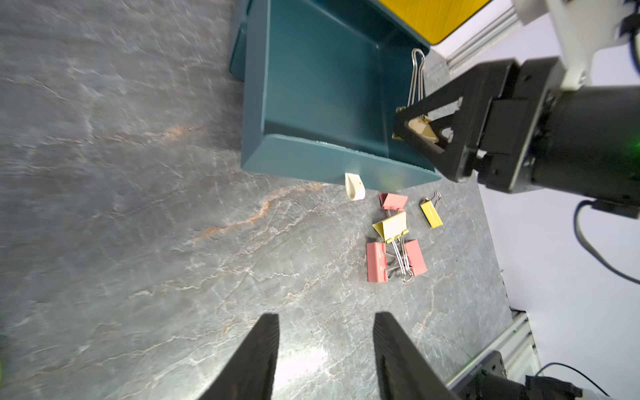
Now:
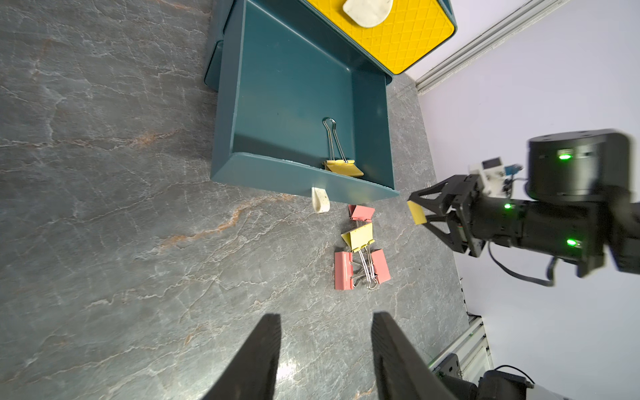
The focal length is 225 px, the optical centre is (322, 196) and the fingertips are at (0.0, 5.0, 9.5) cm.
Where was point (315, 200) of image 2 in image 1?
[349, 187]
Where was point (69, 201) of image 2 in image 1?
[109, 195]
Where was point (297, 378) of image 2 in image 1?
[333, 371]
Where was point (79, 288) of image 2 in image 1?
[123, 279]
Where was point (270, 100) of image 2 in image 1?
[297, 83]
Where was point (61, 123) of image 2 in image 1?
[99, 119]
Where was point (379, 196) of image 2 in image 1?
[413, 181]
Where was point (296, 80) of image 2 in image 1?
[323, 61]
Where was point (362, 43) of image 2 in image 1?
[397, 10]
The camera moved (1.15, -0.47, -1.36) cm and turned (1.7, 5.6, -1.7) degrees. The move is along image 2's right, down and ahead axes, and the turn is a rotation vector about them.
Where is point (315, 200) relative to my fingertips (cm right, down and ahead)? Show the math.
In image 1: (349, 187)
Lens distortion: small
With the camera's turn undone = (349, 187) rotated by (-1.7, -5.6, 1.7) degrees = (327, 194)
Disparity in x = 327 − 315 = 12 px
Pixels from centre = 327 − 322 = 5 px
Depth = (focal length × move right − pixels from centre × move ahead) ÷ disparity = (225 × 1.15 − 5 × (-1.36)) ÷ 12 = (258.75 − (-6.8)) ÷ 12 = 265.55 ÷ 12 = 22.1 cm
Right of the camera = (x − centre x) × depth ÷ focal length = (315 − 322) × 22.1 ÷ 225 = -0.7 cm
Down from the camera = (y − centre y) × depth ÷ focal length = (200 − 196) × 22.1 ÷ 225 = 0.4 cm
Offset = (right, down, depth) − fingertips = (-0.7, 0.4, 22.1) − (0.0, 5.0, 9.5) = (-0.7, -4.6, 12.6) cm
Would closing now pinch that exact spot? no
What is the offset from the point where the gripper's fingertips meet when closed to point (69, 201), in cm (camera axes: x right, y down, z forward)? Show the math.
In image 1: (109, 195)
Lens distortion: small
With the camera's turn undone = (109, 195) rotated by (-1.7, -5.6, 1.7) degrees = (63, 195)
Disparity in x = 63 − 69 = -6 px, too small to triangulate
Depth ≈ 18.3 cm
Right of the camera ≈ -20.7 cm
Down from the camera ≈ 0.3 cm
Offset = (right, down, depth) − fingertips = (-20.7, 0.3, 18.3) − (0.0, 5.0, 9.5) = (-20.7, -4.7, 8.8) cm
Would closing now pinch that exact spot? no
